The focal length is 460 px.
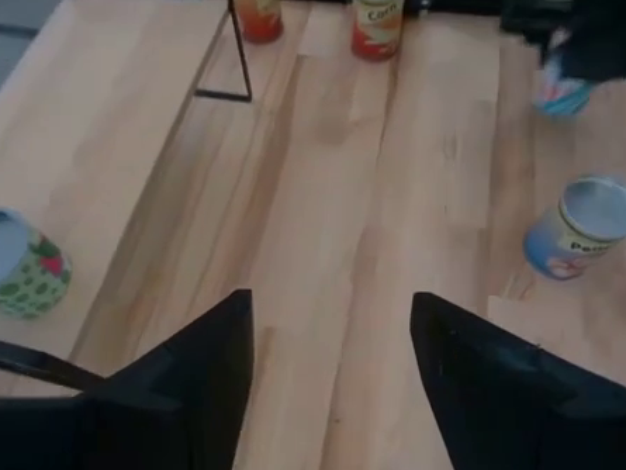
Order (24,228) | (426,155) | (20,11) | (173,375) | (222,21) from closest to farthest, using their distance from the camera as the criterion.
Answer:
(173,375)
(24,228)
(222,21)
(426,155)
(20,11)

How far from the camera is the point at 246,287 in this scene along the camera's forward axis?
19.67 inches

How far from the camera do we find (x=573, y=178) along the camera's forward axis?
0.547 metres

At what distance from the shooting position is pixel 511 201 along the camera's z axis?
1.755ft

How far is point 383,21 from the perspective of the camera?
0.593 metres

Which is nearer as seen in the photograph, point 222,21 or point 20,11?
point 222,21

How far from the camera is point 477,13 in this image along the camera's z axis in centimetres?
68.5

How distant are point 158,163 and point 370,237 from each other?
0.245 metres

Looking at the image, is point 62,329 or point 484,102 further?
point 484,102

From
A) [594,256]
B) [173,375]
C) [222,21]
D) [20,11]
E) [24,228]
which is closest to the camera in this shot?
[173,375]

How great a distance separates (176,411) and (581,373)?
5.9 centimetres

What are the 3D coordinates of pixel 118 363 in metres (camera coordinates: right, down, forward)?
(-0.203, 0.134, 0.467)

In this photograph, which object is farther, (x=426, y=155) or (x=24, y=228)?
(x=426, y=155)

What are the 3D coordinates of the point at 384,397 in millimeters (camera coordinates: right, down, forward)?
(69, 158, 442)

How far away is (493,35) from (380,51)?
6.82 inches

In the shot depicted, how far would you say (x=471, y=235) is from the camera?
51.8cm

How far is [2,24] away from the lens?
211.6 cm

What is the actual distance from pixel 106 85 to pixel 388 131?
336 millimetres

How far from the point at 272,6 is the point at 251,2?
33 millimetres

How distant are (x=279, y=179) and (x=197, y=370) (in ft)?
1.661

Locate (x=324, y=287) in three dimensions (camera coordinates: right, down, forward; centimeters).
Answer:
(1.2, 5.7, 49.6)

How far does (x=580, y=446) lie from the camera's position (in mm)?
55

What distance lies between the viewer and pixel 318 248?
0.518 m
